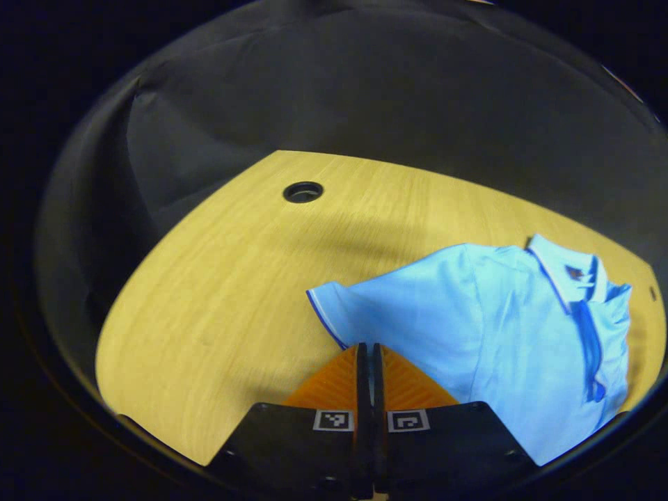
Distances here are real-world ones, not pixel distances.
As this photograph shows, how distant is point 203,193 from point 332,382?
1.380 ft

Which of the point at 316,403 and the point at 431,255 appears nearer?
the point at 316,403

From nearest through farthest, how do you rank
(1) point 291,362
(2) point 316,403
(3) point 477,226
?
(2) point 316,403
(1) point 291,362
(3) point 477,226

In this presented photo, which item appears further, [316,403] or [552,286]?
[552,286]

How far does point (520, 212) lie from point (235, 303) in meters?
0.411

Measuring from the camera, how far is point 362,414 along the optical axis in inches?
2.62

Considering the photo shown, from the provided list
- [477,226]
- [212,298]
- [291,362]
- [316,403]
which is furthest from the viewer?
[477,226]

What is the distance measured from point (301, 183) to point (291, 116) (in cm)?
13.9

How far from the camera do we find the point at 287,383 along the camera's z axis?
0.449ft

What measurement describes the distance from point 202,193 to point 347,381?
0.425 m

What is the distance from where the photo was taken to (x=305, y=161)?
0.359 m

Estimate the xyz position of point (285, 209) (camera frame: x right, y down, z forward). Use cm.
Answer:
(-6.3, -6.0, 27.6)

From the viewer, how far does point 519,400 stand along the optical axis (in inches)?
3.76

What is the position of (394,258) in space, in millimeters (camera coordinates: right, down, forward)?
(60, 9, 212)

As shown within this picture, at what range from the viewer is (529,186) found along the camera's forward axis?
25.8cm

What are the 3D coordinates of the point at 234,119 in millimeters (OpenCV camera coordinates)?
(-186, -257, 299)

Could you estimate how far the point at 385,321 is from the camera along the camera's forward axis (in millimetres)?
165

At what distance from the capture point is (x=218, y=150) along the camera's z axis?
1.107ft

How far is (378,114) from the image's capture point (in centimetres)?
26.0

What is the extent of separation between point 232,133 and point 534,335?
539 millimetres

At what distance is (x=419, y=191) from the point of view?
29.2 cm

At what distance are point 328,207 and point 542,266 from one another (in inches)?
10.98

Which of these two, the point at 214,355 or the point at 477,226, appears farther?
the point at 477,226
